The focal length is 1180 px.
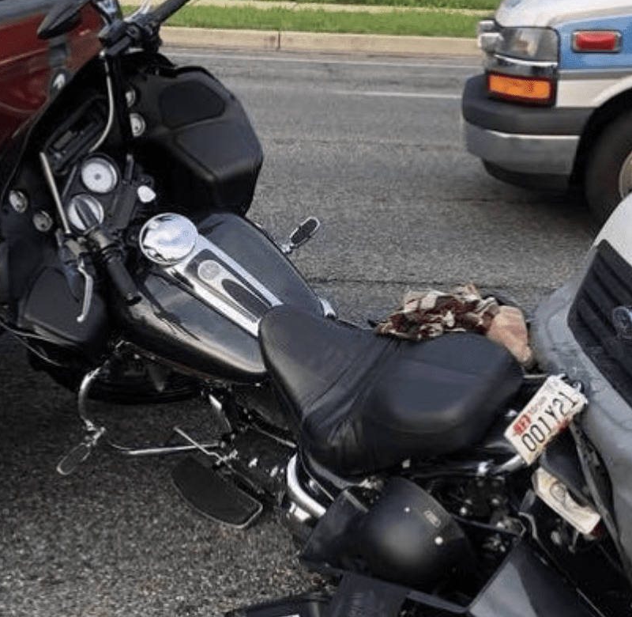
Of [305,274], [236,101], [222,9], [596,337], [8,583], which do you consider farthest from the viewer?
[222,9]

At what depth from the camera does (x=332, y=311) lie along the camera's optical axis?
353 cm

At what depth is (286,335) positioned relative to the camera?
285 centimetres

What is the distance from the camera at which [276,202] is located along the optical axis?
6823mm

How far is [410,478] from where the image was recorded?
8.56ft

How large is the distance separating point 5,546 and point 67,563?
0.21 metres

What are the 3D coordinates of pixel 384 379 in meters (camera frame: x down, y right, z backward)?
(0.16, 0.15, -2.62)

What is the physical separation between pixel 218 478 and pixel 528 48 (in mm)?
3385

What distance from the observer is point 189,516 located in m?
3.59

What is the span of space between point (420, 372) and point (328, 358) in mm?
296

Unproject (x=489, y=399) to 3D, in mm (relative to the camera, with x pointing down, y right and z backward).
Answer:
(192, 364, -2479)

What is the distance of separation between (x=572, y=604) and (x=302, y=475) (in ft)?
2.53

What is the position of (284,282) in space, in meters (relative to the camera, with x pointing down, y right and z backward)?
(-0.08, -0.09, -3.43)

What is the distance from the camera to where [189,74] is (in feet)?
12.4

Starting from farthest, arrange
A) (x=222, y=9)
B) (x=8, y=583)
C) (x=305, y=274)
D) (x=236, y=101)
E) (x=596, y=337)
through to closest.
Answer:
1. (x=222, y=9)
2. (x=305, y=274)
3. (x=236, y=101)
4. (x=8, y=583)
5. (x=596, y=337)

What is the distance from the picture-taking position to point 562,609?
2.35 metres

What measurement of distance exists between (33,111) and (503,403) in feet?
7.11

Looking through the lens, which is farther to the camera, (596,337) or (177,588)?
(177,588)

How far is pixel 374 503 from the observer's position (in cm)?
262

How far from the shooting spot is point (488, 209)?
6.93 metres

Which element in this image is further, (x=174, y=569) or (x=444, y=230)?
(x=444, y=230)

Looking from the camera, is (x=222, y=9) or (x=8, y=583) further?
(x=222, y=9)

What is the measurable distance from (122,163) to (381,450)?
4.77ft
